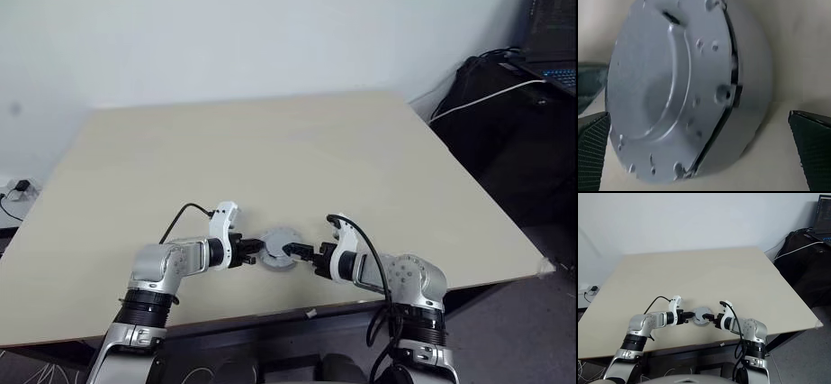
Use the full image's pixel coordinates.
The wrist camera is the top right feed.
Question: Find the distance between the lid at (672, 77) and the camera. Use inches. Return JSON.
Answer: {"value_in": 4.0}

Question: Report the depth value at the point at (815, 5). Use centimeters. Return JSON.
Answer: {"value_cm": 10.8}

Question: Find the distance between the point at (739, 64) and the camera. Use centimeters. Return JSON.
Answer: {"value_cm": 9.4}

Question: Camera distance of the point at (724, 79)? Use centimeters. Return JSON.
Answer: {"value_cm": 9.2}

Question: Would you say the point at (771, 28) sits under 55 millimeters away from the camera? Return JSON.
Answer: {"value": false}

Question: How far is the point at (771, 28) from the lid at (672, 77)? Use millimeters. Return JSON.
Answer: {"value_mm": 49}

